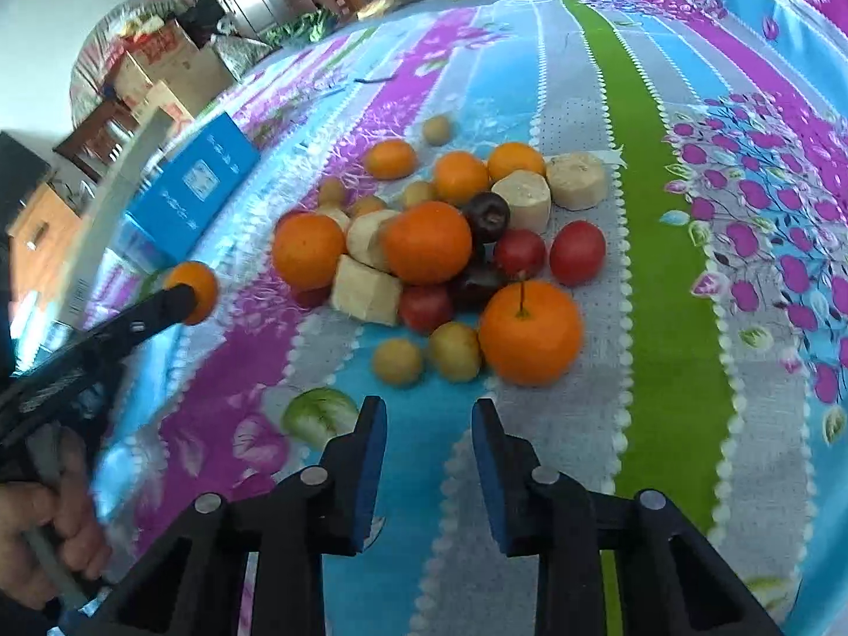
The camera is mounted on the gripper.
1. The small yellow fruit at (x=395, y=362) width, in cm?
2.4 cm
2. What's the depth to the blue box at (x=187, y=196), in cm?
29.2 cm
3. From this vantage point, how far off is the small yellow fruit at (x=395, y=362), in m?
0.156 m
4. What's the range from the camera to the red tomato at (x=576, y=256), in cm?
15.1 cm
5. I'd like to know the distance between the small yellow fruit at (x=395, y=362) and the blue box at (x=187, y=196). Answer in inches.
12.0 in
